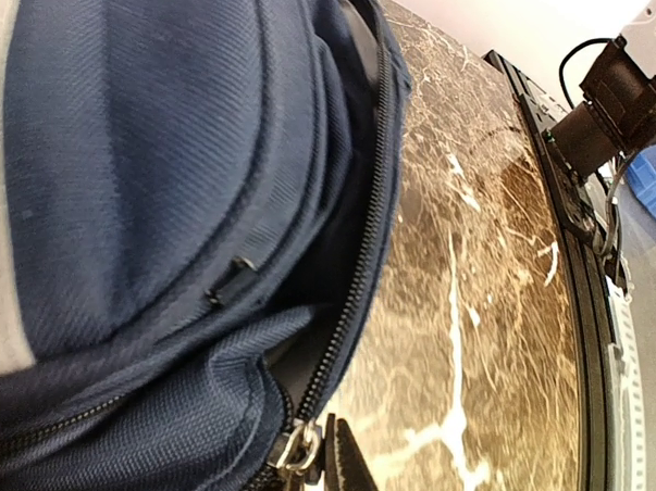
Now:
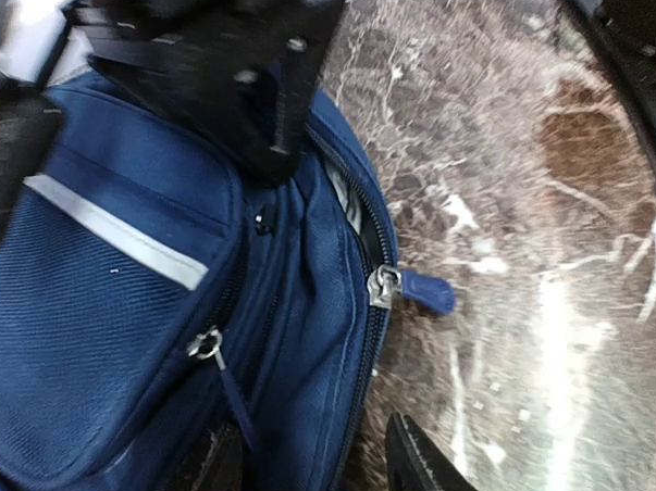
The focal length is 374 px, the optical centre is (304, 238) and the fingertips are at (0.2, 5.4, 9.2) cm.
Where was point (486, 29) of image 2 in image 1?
[480, 98]
